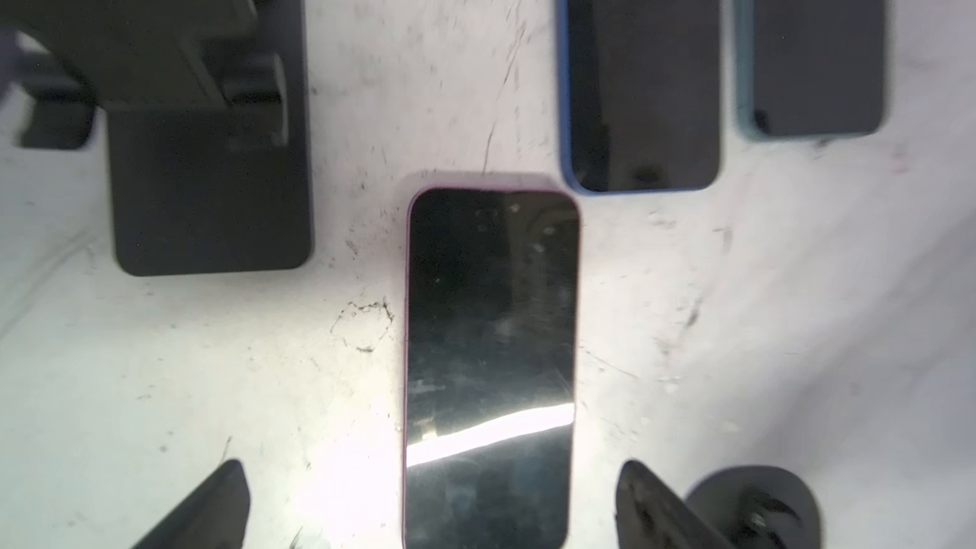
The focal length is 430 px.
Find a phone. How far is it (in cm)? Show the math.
Location: (494, 244)
Edge pixels: (406, 376), (573, 381)
Size in the image = √((573 - 406)² + (381 - 376)²) = 167 px
Real size ≈ 7.1 cm
Distance from the camera = focal length · real size / size in the image = 430 · 7.1 / 167 = 18.3 cm
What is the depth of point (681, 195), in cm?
19.1
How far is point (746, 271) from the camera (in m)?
0.20
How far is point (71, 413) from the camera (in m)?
0.16
